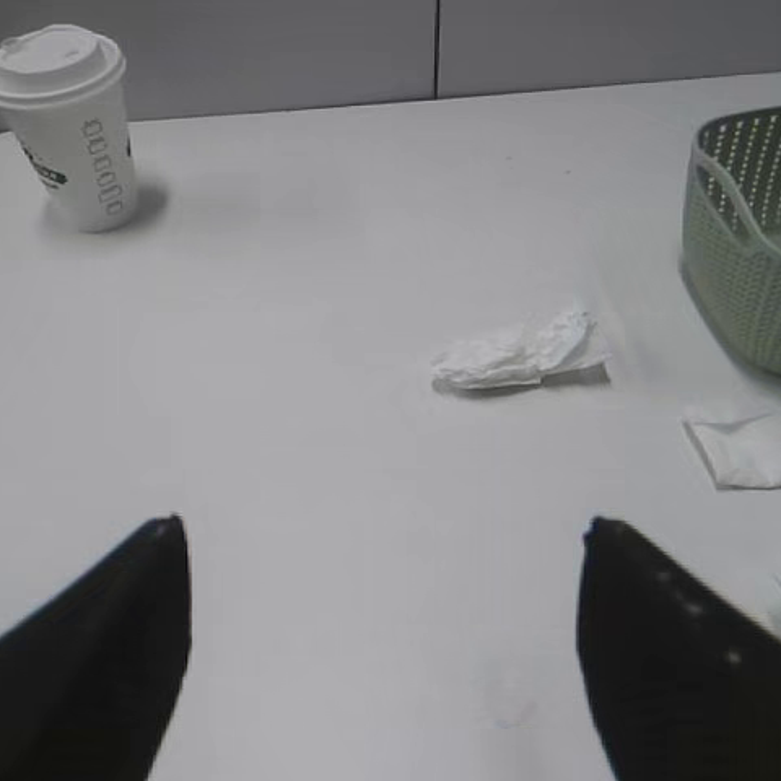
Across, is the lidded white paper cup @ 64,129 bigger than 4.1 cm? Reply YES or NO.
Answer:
YES
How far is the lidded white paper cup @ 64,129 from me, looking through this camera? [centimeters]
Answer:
51.0 cm
